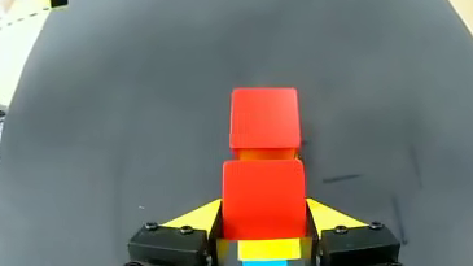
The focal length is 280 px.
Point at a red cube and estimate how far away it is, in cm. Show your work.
Position in the image: (263, 191)
Edges: (222, 199), (305, 199)
Span in pixels = 305 − 222 = 83 px
Actual span ≈ 3.0 cm
Depth = focal length × actual span / span in pixels = 280 × 3.0 / 83 = 10.1 cm
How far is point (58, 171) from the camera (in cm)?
21.5
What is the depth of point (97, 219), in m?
0.20
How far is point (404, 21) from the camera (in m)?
0.32
